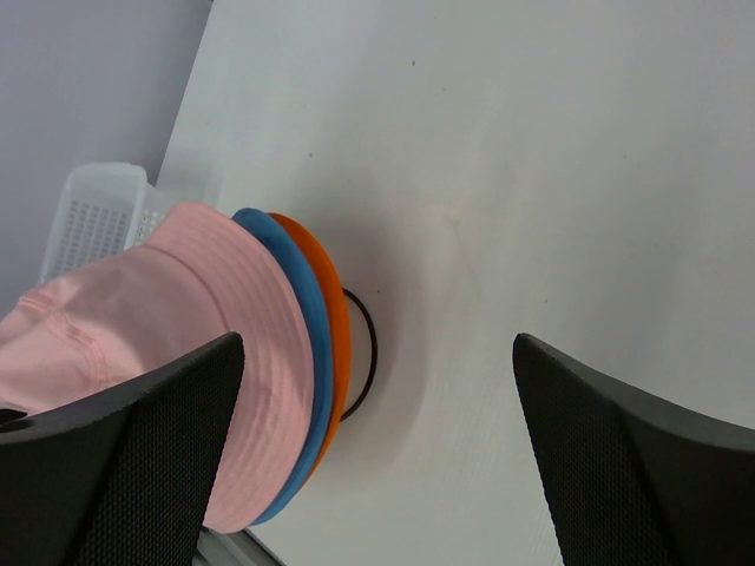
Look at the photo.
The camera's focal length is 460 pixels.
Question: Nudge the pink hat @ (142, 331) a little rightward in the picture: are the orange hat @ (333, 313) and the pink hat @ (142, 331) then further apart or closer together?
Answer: closer together

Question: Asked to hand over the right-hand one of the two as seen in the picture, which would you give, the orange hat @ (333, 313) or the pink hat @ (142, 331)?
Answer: the orange hat

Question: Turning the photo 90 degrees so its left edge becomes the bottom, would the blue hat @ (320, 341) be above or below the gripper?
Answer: below

